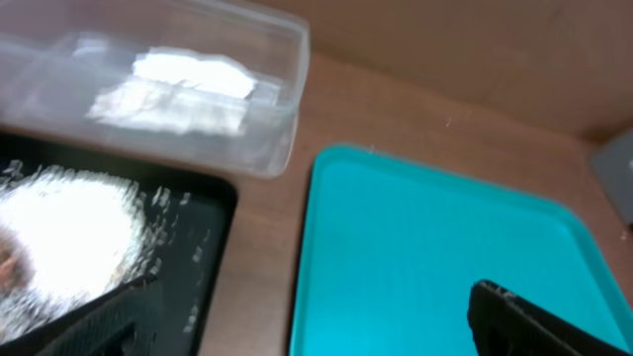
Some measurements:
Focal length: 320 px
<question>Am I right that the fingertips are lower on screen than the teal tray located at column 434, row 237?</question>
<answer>yes</answer>
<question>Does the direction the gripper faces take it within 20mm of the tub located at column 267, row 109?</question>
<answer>no</answer>
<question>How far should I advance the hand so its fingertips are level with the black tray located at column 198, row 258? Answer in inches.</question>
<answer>6.5in</answer>
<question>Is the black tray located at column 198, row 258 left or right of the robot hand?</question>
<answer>left</answer>
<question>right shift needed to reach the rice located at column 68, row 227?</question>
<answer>no</answer>
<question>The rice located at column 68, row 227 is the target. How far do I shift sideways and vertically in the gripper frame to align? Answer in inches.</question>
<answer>8.7in left, 3.6in down</answer>
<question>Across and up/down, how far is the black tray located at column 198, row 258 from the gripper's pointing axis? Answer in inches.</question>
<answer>4.4in left, 5.0in down</answer>
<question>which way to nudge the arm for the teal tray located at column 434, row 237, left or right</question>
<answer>right</answer>
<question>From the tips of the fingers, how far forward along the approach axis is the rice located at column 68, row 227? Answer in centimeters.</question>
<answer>16.2cm</answer>
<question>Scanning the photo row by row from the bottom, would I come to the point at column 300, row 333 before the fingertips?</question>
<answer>yes</answer>
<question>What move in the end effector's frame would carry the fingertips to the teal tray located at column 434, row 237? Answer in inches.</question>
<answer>5.6in right, 6.5in down, 9.8in forward</answer>
